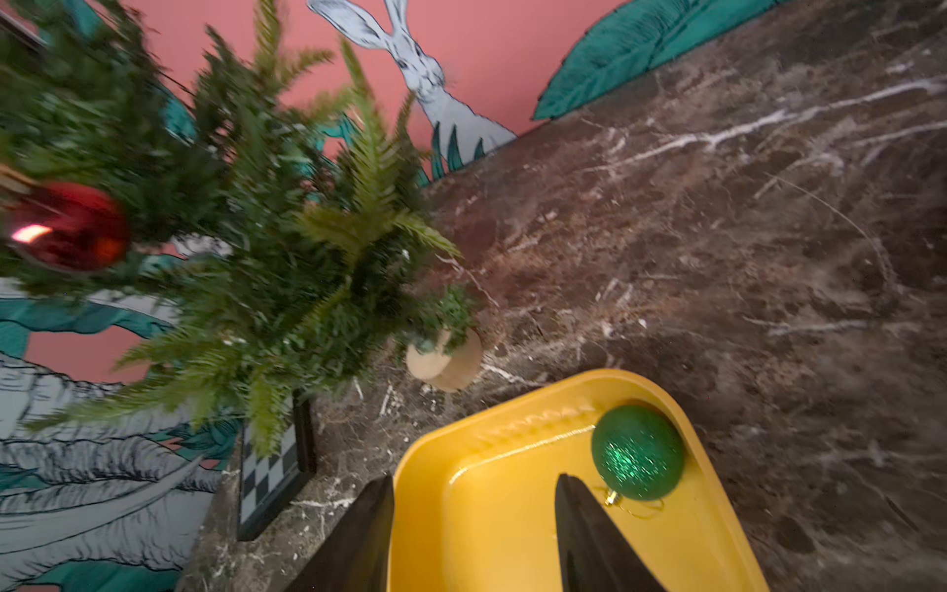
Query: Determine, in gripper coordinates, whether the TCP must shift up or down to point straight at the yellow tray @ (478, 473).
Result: down
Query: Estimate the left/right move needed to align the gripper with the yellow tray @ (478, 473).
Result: 7 mm to the right
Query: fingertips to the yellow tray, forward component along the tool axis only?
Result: approx. 155 mm
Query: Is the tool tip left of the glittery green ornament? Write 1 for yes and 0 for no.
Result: 1
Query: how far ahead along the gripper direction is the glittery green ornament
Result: approx. 92 mm
